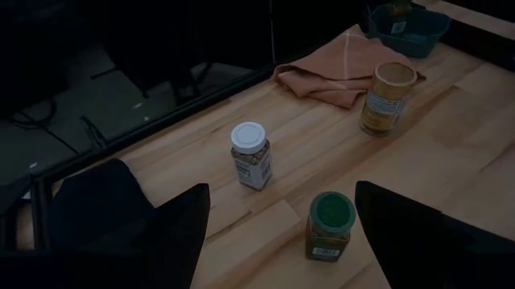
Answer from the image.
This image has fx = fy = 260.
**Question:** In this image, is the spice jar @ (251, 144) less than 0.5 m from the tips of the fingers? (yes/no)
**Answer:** yes

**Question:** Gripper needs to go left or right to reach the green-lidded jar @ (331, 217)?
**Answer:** right

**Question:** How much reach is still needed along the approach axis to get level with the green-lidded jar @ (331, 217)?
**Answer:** 0.121 m

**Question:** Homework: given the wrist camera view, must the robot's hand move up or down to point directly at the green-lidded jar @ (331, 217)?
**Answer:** down

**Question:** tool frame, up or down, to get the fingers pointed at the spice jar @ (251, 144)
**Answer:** down

